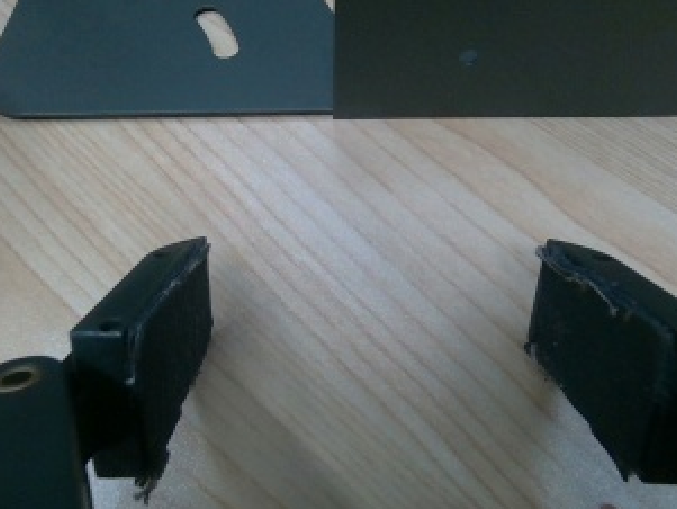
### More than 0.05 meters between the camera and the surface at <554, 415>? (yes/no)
yes

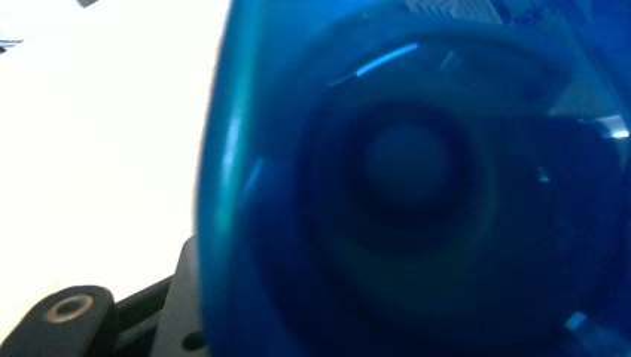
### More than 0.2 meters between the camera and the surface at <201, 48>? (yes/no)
yes

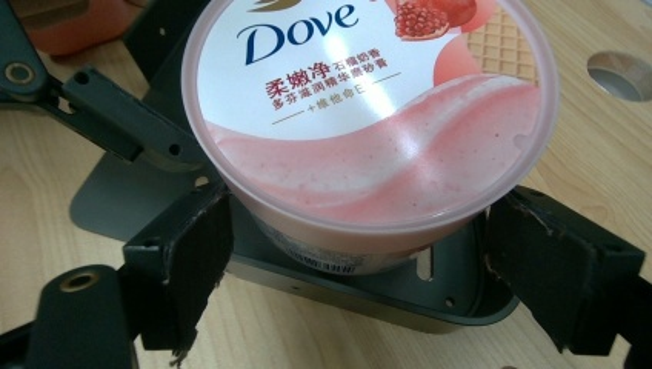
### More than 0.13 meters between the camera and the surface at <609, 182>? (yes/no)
yes

